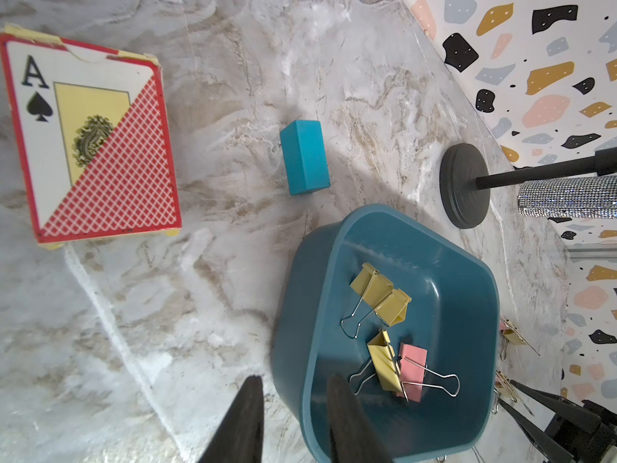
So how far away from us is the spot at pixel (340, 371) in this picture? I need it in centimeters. 23.5 cm
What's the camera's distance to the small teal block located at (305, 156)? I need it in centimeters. 20.1 cm
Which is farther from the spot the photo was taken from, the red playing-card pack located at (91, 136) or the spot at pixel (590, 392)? the spot at pixel (590, 392)
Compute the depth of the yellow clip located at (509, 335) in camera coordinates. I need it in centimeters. 44.1 cm
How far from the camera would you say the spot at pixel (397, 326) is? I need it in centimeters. 28.4 cm
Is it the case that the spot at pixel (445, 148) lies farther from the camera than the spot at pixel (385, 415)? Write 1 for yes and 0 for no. 1
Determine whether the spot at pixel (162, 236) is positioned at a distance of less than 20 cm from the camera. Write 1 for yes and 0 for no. 1
